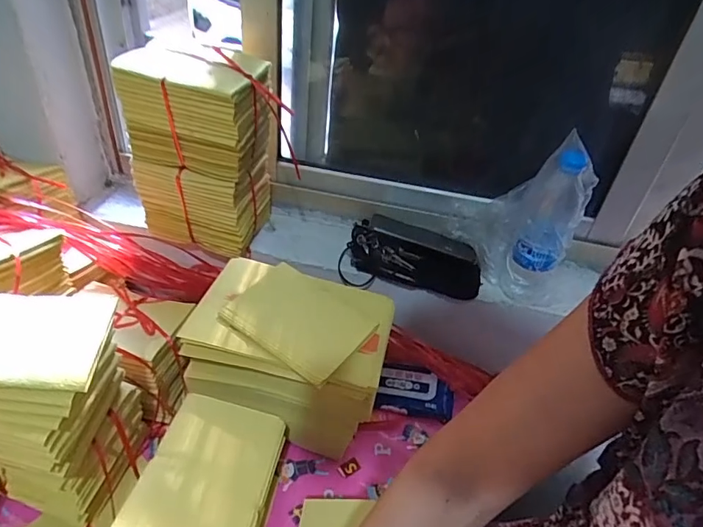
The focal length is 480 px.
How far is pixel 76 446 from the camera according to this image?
455mm

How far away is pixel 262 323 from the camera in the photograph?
0.572m

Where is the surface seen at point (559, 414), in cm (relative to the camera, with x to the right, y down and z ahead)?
(12.3, 9.0, 28.7)

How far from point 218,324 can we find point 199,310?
3.4 cm

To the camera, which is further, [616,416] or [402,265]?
[402,265]

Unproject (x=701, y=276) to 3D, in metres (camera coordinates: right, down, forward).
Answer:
(0.161, 0.006, 0.226)

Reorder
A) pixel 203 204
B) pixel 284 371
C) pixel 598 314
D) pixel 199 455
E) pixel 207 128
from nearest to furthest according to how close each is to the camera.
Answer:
pixel 598 314 < pixel 199 455 < pixel 284 371 < pixel 207 128 < pixel 203 204

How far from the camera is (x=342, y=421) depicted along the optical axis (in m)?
0.580

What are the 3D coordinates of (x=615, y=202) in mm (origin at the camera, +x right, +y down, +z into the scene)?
(366, -84, 676)

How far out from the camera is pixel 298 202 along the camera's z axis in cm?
82.0

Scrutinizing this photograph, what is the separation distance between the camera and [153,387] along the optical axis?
1.971ft

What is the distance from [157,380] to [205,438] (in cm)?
12.9

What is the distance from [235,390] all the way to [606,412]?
1.439 feet

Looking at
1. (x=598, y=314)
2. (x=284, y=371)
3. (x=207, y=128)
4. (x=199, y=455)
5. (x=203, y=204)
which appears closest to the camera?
(x=598, y=314)

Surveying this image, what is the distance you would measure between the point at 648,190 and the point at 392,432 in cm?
48.1

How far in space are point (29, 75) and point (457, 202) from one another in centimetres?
65.9

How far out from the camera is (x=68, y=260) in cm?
67.9

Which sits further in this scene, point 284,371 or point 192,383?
point 192,383

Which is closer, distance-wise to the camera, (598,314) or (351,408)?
(598,314)

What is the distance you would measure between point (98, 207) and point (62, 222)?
0.519 ft

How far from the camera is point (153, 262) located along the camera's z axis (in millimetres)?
725

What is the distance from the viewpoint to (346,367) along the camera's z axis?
54.5cm

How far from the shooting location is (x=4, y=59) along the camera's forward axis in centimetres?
65.3
